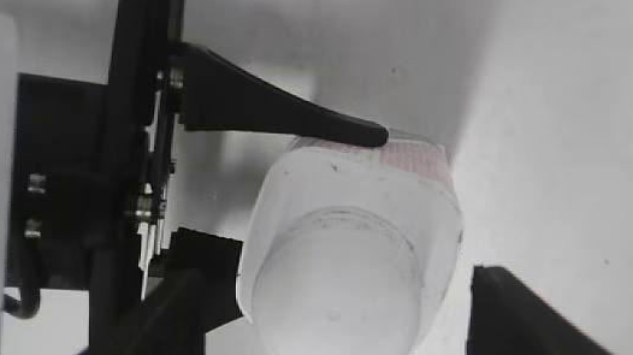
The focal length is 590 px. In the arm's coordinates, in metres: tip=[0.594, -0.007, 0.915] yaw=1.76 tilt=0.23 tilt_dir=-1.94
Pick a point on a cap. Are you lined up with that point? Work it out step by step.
Cap: at (335, 309)
Going straight down, the gripper lands at: (345, 289)
Offset right in the picture ≈ -0.002 m
Offset up in the picture ≈ -0.005 m
Picture right, in the arm's axes = (cos(yaw), sin(yaw)) = (cos(1.76), sin(1.76)) = (-0.188, 0.982)
Picture up, in the arm's axes = (-sin(yaw), cos(yaw)) = (-0.982, -0.188)
Move = offset right × picture right + offset up × picture up = -0.002 × (-0.188, 0.982) + (-0.005) × (-0.982, -0.188) = (0.005, -0.001) m
New position = tip + move = (0.594, -0.007) + (0.005, -0.001) = (0.599, -0.008) m
Distance to move = √(0.005² + (-0.001)²) = 0.005 m
Lined up (within 0.02 m)? 0.005 < 0.02, so yes
